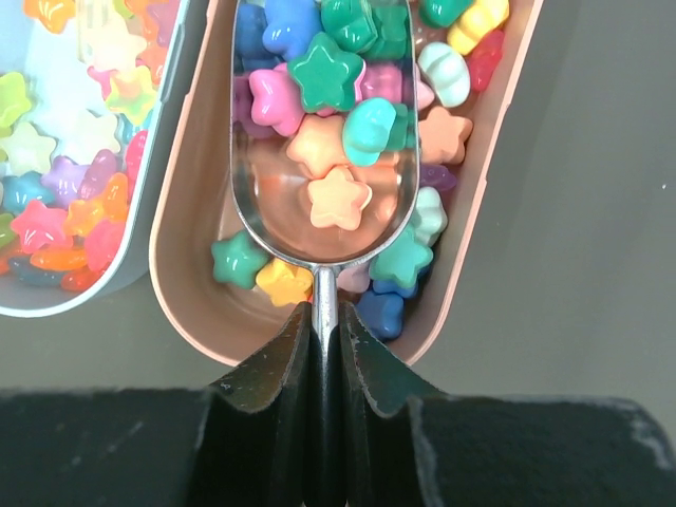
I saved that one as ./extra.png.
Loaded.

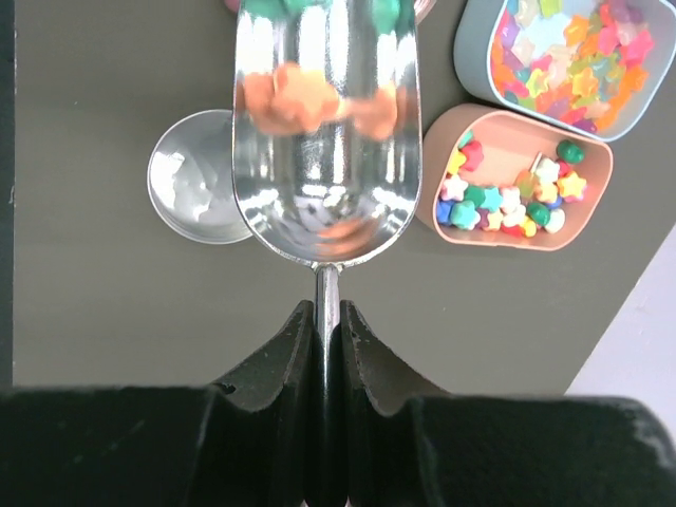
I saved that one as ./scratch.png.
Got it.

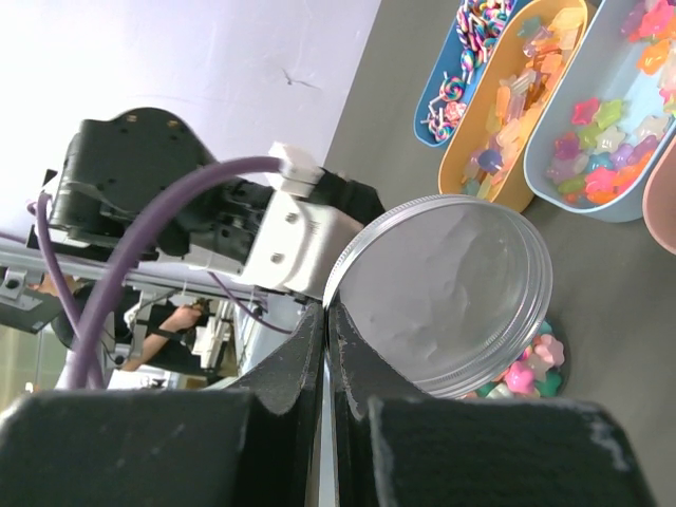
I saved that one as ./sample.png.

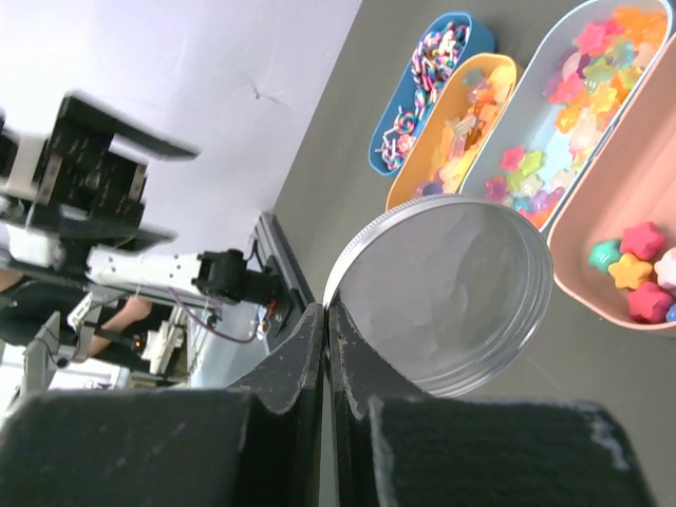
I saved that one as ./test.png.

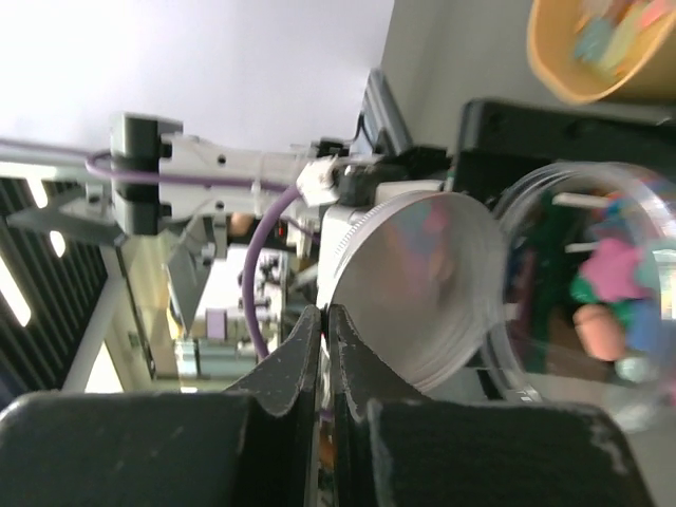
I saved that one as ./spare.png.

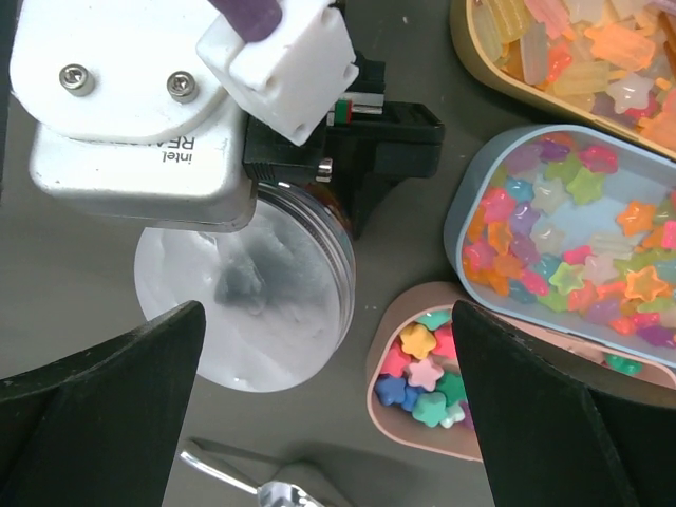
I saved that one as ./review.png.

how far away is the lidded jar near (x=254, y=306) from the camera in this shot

About 15cm.

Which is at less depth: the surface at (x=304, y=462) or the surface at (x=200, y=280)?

It looks like the surface at (x=200, y=280) is nearer.

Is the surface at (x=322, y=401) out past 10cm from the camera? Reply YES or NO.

YES

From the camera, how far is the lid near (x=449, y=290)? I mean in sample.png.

Depth: 16cm.

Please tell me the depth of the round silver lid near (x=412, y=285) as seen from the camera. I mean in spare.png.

About 16cm.

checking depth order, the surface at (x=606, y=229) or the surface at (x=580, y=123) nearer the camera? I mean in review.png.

The nearer one is the surface at (x=580, y=123).

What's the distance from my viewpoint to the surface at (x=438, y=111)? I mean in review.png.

About 23cm from the camera.

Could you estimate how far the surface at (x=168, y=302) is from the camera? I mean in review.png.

The depth is 15cm.

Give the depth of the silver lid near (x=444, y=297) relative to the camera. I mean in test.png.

It's roughly 17cm from the lens.

